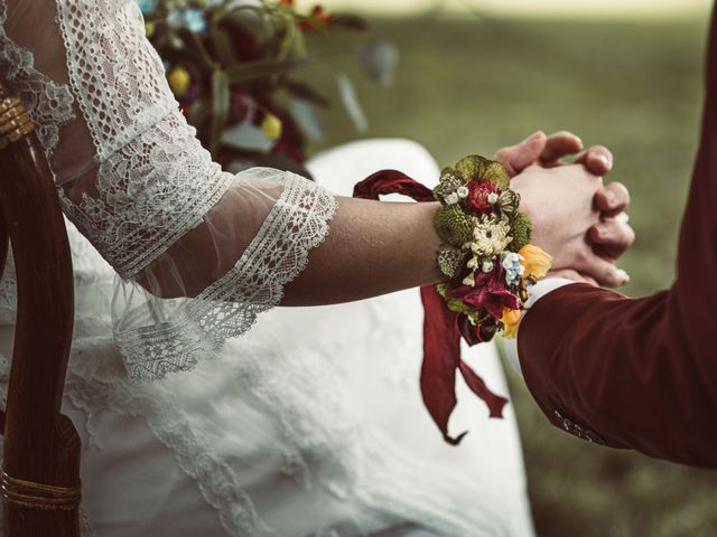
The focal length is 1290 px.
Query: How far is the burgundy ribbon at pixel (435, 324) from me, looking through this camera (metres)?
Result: It's about 0.925 metres away.
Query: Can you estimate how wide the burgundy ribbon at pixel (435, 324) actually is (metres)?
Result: Roughly 0.029 metres.
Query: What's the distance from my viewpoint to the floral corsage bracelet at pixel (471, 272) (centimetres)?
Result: The floral corsage bracelet at pixel (471, 272) sits about 85.4 centimetres away.
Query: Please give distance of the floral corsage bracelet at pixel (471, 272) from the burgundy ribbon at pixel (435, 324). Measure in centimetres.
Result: They're about 8.2 centimetres apart.
